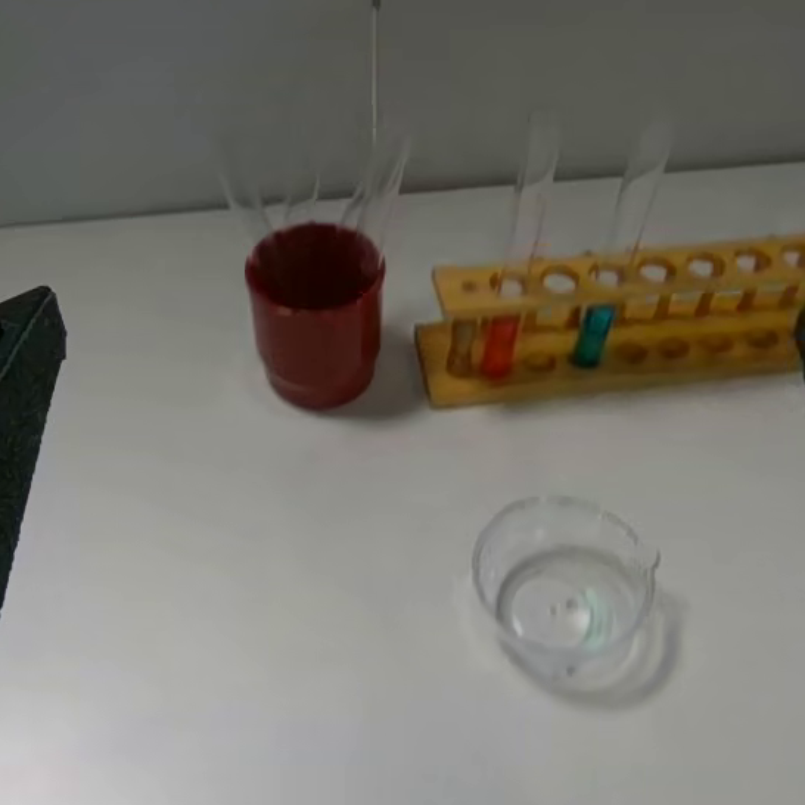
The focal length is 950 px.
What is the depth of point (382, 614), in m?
0.495
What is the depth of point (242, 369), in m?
0.611
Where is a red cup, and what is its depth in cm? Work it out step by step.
Location: (313, 266)
Edges: (314, 223), (314, 409)
Span in the image = 409 - 223 = 186 px
Actual span ≈ 11.3 cm
Depth = focal length * actual span / span in the image = 950 * 11.3 / 186 = 57.7 cm
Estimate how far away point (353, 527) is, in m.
0.530
